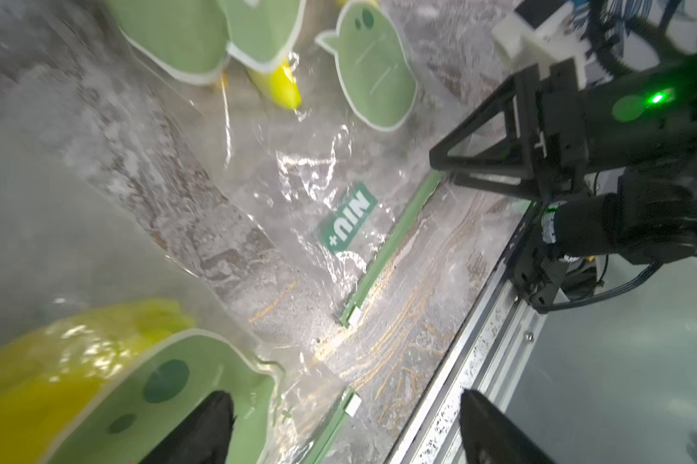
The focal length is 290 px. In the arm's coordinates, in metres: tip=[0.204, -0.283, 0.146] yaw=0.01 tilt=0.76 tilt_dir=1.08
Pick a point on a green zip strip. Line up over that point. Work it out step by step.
Green zip strip: pixel (401, 228)
Where the gripper would land: (273, 349)
Error right in the picture ≈ 0.114 m
Error up in the picture ≈ 0.096 m
Picture right, in the arm's axes = (cos(yaw), sin(yaw)) = (cos(0.01), sin(0.01)) = (1.000, 0.010)
Picture up, in the arm's axes = (-sin(yaw), cos(yaw)) = (-0.010, 1.000)
Move = error right × picture right + error up × picture up = 0.114 × (1.000, 0.010) + 0.096 × (-0.010, 1.000) = (0.113, 0.097) m
Goal = tip + move = (0.204, -0.283) + (0.113, 0.097) = (0.317, -0.186) m
Distance to move = √(0.113² + 0.097²) = 0.149 m
Lined up before the move (within 0.02 m)? 0.149 ≥ 0.02, so no
